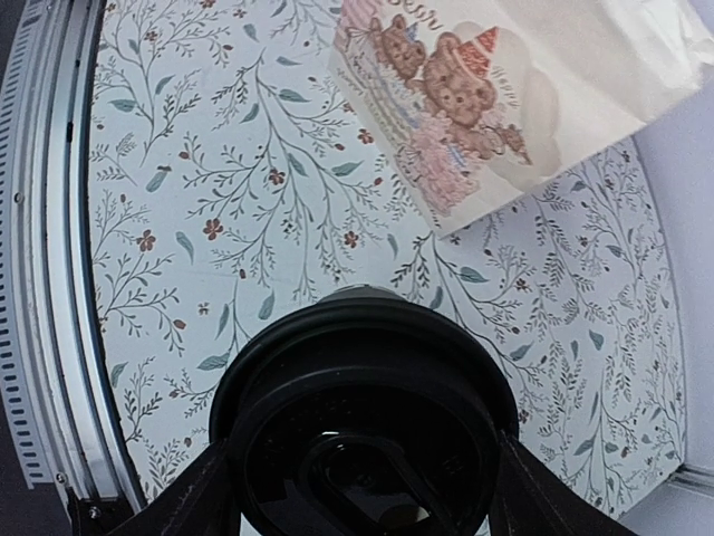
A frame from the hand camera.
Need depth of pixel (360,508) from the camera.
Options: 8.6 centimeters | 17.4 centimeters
8.6 centimeters
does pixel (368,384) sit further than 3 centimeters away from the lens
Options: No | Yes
Yes
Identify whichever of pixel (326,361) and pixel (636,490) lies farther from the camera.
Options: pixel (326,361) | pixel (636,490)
pixel (636,490)
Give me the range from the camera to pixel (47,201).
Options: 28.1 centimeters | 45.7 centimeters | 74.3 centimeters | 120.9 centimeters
28.1 centimeters
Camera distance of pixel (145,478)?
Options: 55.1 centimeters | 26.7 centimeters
26.7 centimeters
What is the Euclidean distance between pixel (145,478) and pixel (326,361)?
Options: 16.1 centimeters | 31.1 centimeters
31.1 centimeters
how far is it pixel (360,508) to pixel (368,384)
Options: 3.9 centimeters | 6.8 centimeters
3.9 centimeters
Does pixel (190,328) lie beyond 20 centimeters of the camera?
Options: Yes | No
Yes
